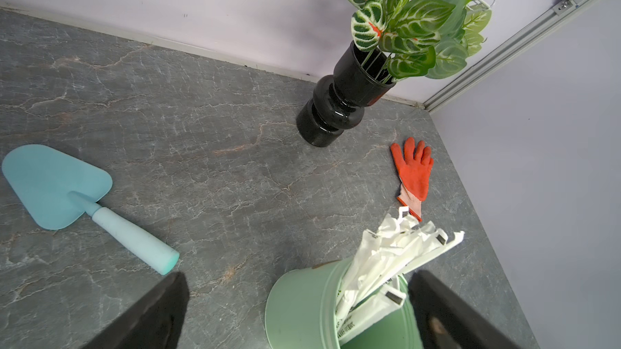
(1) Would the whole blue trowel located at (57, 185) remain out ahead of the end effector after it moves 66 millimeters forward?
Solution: Yes
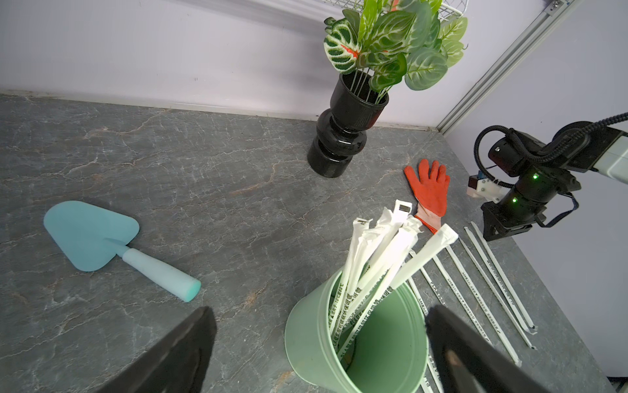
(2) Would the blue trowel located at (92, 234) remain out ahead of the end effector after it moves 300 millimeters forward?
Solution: No
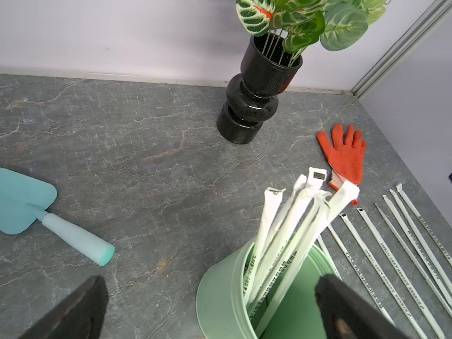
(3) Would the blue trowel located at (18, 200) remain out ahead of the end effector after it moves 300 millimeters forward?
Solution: No
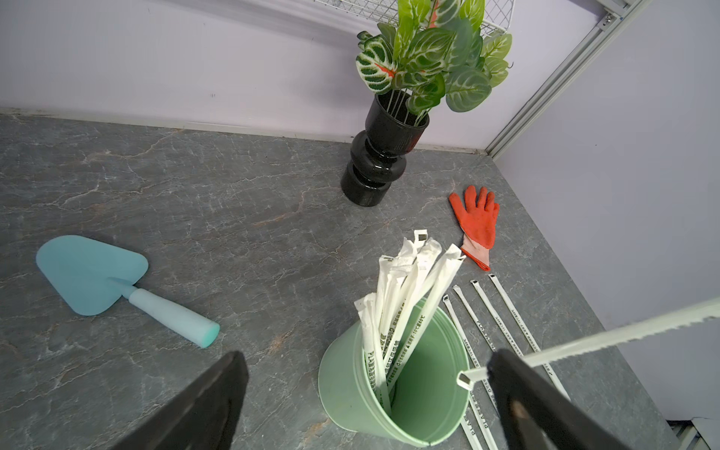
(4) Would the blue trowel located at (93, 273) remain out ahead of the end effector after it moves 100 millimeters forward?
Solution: Yes
